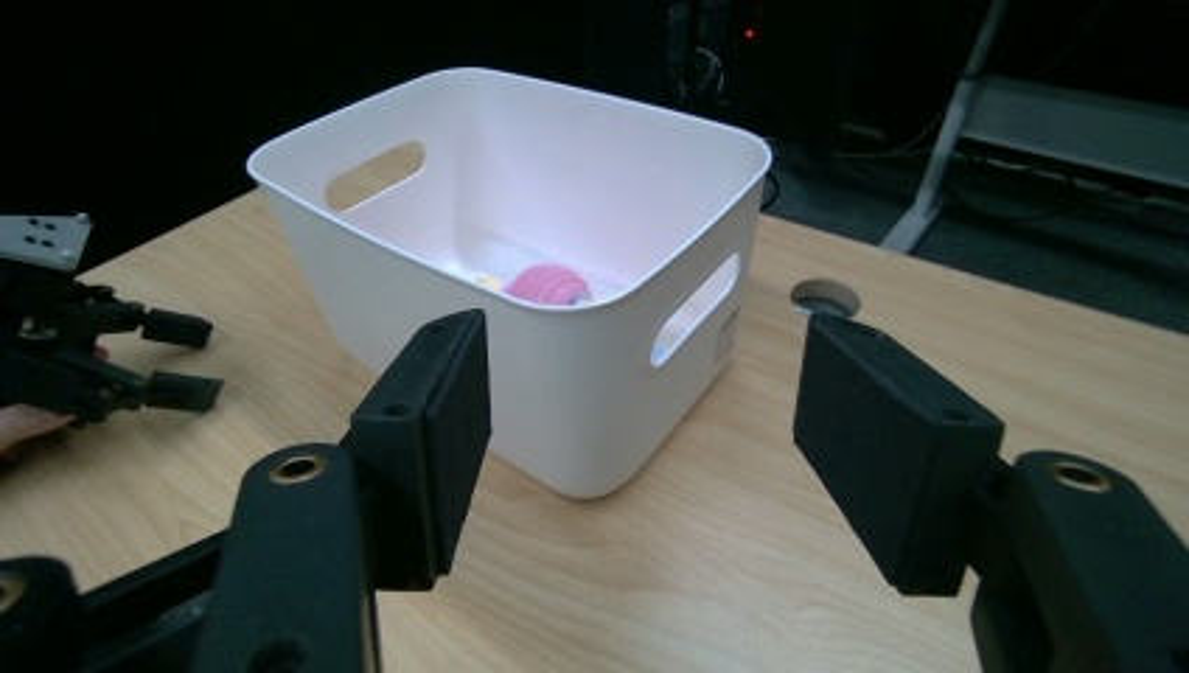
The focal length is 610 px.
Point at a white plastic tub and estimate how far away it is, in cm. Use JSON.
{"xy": [595, 183], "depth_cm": 41.9}
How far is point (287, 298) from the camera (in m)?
0.49
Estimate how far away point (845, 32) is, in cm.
140.4
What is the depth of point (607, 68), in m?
1.48
